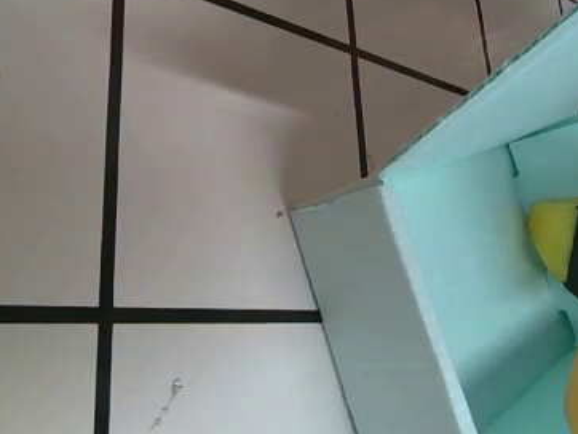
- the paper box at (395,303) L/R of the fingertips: Right.
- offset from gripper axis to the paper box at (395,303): 1.4 in to the right / 1.8 in down.
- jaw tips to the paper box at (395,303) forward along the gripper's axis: 2.7 in.
